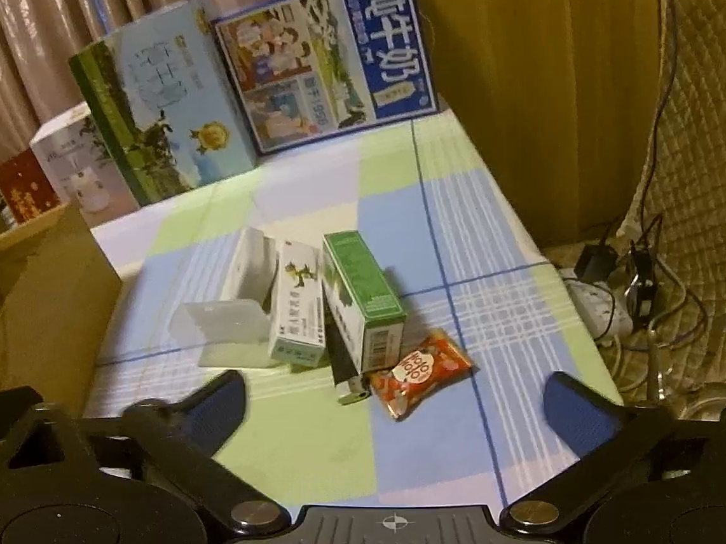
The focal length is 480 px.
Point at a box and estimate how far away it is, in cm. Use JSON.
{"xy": [369, 314], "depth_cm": 31.3}
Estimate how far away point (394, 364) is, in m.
0.340
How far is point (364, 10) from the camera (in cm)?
57.0
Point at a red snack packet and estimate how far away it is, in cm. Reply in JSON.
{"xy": [435, 362], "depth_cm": 32.4}
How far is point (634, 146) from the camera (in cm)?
86.9
